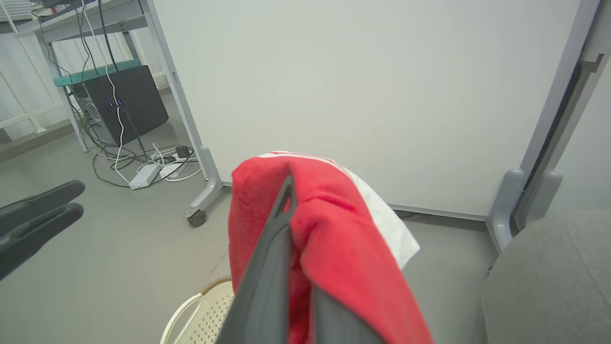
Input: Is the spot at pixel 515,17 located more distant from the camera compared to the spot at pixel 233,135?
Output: nope
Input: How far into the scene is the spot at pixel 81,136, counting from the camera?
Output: 163.3 centimetres
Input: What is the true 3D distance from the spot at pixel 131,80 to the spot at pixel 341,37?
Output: 180.7 centimetres
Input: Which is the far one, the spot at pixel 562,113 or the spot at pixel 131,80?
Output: the spot at pixel 131,80
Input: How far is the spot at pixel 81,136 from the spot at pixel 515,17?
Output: 234.4 centimetres
